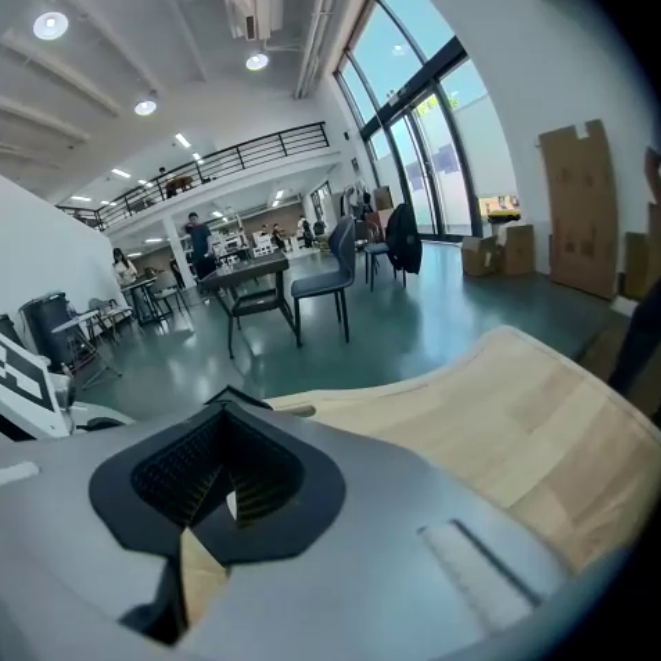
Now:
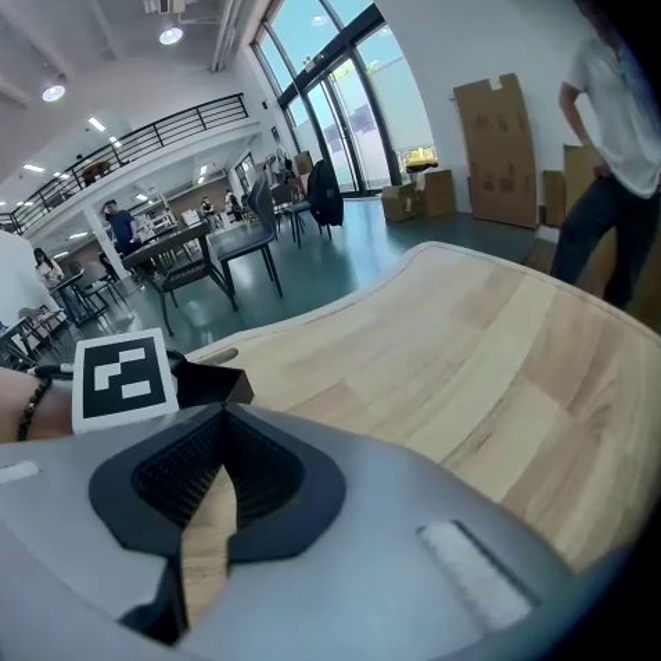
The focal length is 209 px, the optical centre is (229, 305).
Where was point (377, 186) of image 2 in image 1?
[457, 232]
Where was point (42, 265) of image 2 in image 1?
[118, 263]
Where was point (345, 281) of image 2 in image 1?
[414, 337]
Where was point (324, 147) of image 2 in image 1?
[405, 185]
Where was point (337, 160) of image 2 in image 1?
[417, 198]
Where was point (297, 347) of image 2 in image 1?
[370, 418]
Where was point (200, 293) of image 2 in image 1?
[265, 322]
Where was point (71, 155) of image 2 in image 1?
[156, 167]
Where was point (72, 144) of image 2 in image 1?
[159, 156]
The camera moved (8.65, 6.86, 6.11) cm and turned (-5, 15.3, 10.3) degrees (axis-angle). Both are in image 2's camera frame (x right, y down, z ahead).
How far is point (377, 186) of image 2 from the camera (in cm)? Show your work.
In image 1: (457, 232)
Lens distortion: too large to triangulate
Depth by eye ≈ 273.4 cm
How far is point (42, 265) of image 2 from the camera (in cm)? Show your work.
In image 1: (118, 263)
Lens distortion: too large to triangulate
Depth by eye ≈ 293.4 cm
